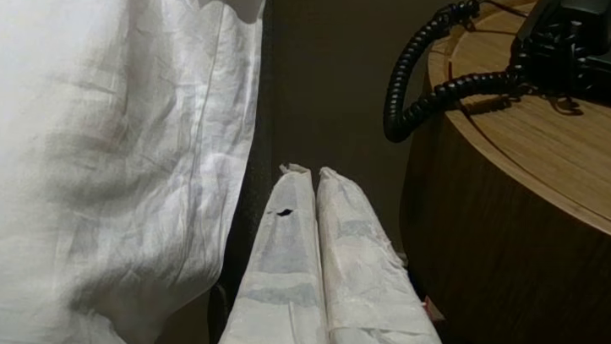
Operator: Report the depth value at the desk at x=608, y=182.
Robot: The desk at x=608, y=182 lies at roughly 346 mm from the camera.
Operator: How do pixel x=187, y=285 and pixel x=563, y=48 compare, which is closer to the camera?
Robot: Checking pixel x=187, y=285 against pixel x=563, y=48, the one with less depth is pixel x=187, y=285.
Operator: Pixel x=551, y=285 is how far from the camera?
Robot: The photo places pixel x=551, y=285 at a depth of 340 mm.
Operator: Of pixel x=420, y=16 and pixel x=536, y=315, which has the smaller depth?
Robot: Between pixel x=420, y=16 and pixel x=536, y=315, the lens is nearest to pixel x=536, y=315.
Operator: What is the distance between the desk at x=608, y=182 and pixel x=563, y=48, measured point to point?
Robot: distance from the desk at x=608, y=182 to pixel x=563, y=48 is roughly 111 mm
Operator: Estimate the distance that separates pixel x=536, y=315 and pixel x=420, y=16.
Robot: Going straight from pixel x=536, y=315 to pixel x=420, y=16 covers 445 mm.
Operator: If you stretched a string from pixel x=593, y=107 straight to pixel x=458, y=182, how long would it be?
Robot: From pixel x=593, y=107 to pixel x=458, y=182 it is 118 mm.
